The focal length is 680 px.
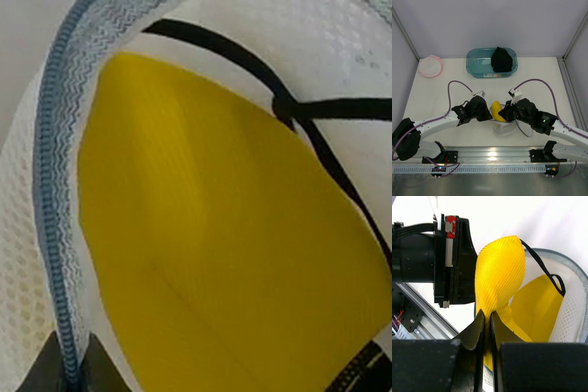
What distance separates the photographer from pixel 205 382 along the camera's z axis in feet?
0.648

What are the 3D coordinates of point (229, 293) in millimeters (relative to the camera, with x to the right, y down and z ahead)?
(10, 30, 210)

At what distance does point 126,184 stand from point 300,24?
67 mm

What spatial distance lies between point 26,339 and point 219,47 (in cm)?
9.1

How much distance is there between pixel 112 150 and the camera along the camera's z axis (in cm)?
20.2

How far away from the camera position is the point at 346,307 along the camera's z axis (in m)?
0.204

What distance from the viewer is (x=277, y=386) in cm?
20.0

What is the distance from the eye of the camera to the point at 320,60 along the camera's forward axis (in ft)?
0.588

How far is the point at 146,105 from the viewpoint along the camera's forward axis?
201 millimetres

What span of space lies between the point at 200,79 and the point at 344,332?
0.084 m

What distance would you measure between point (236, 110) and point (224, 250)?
1.65 inches

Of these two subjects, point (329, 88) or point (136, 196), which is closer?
point (329, 88)

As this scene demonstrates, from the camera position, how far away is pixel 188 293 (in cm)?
21.1

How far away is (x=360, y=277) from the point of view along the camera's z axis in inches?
8.05

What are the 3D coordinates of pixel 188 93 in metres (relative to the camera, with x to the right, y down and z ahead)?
(-0.003, -0.029, 0.201)

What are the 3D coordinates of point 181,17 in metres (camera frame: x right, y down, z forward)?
(-0.004, -0.044, 0.177)

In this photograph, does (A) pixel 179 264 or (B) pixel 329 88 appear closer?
(B) pixel 329 88

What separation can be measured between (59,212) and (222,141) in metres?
0.087

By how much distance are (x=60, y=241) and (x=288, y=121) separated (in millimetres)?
92

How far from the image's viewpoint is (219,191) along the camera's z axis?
209 mm
